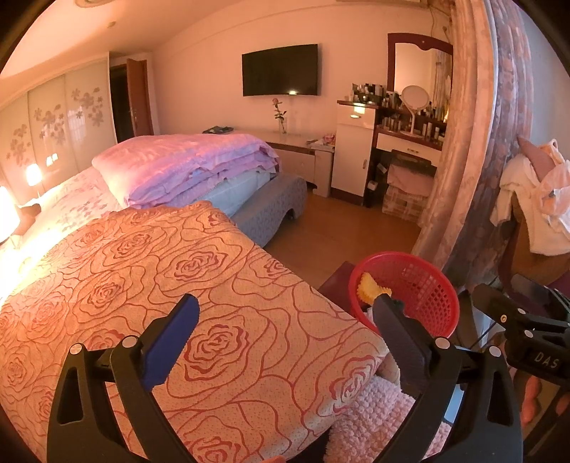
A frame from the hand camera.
Give a pixel on the cosmetics-laden dressing table, and its distance along the optical axis in m.
(409, 137), 1.15 m
Where in the image do you see a wall-mounted television, and how far from the camera (in m)?
(279, 69), 1.68 m
Estimate the real-world distance between the bed @ (124, 270) and the spot at (184, 130). [m] Digits only.
3.62
